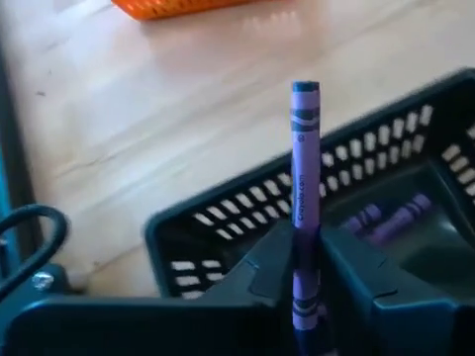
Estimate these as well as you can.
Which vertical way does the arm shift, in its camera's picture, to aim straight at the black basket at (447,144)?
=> Up.
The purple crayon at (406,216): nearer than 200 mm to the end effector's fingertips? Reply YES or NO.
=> YES.
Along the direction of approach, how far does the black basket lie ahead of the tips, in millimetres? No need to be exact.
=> 57 mm.
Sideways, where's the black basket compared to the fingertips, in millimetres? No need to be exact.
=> Right by 73 mm.
